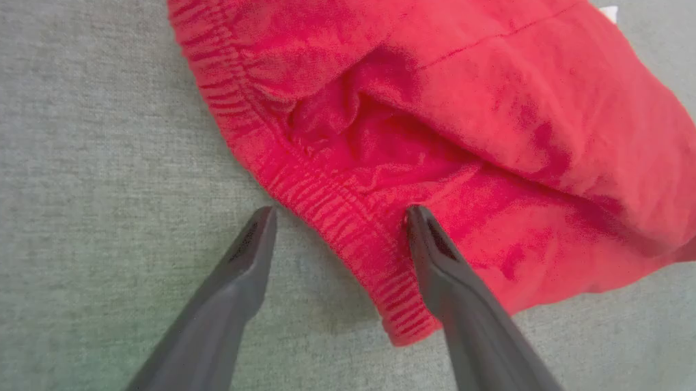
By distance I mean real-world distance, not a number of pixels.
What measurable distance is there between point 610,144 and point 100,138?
20.0cm

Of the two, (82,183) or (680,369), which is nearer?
(82,183)

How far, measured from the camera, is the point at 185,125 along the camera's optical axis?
0.344 ft

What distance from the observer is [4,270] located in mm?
81

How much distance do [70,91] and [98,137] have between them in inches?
0.61

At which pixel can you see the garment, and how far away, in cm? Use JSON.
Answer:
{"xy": [438, 95], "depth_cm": 12.2}

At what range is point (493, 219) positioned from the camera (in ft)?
0.498

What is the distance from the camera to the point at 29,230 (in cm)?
8.4

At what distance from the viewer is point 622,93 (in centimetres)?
15.5

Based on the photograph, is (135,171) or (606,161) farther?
(606,161)

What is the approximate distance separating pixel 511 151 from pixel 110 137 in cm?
14.5

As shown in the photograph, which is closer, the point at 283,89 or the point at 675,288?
the point at 283,89

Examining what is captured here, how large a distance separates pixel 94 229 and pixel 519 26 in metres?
0.171

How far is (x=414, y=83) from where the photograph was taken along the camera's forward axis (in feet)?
0.391

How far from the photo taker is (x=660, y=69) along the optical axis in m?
0.285

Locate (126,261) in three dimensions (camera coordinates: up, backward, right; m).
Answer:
(-0.019, -0.094, -0.065)

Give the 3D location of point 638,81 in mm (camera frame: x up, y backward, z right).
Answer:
(56, -166, 142)

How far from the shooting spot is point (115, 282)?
0.303ft
